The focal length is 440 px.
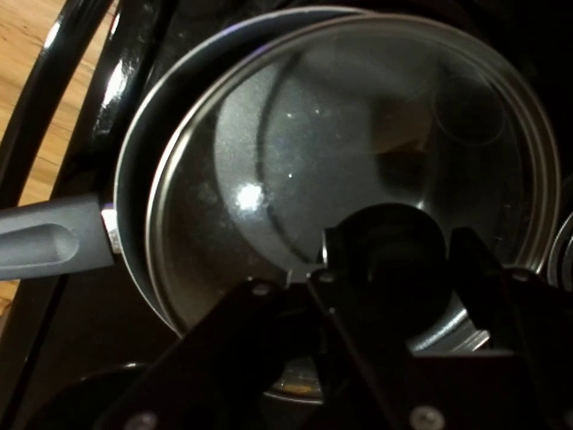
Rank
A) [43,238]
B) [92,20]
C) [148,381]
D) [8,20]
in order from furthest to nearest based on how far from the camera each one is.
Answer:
1. [8,20]
2. [92,20]
3. [43,238]
4. [148,381]

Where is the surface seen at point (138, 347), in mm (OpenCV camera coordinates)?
(-116, 105, 356)

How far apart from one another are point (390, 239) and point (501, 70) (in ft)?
0.274

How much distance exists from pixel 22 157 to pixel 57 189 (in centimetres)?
9.2

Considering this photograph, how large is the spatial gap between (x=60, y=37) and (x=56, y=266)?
0.622 ft

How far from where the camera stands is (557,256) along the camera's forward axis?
0.325 m

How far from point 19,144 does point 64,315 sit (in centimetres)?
13.5

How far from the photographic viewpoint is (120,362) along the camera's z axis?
35.9 cm

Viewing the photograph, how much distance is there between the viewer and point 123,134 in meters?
0.286

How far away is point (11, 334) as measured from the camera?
336 millimetres

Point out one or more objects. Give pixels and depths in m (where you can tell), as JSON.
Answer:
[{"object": "lid", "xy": [295, 155]}, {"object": "grey handle", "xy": [25, 239], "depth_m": 0.219}, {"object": "black knob", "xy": [394, 230], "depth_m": 0.155}]

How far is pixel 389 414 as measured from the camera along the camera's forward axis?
0.069 m

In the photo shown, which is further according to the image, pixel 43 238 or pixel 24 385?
pixel 24 385

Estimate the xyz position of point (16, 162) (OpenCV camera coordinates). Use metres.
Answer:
(-0.209, -0.041, 0.360)

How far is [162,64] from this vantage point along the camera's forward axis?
271 millimetres

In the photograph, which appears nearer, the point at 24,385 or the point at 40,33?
the point at 24,385

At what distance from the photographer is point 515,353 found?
0.310 ft

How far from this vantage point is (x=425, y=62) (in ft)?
0.561
